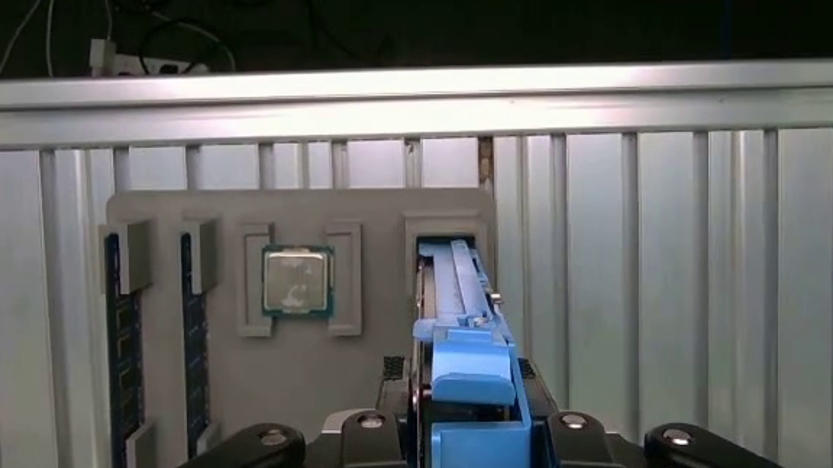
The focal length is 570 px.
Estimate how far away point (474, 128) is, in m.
0.315
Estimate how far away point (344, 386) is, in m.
0.308
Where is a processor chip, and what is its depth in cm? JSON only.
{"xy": [296, 271], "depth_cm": 29.4}
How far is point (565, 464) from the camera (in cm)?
9.6
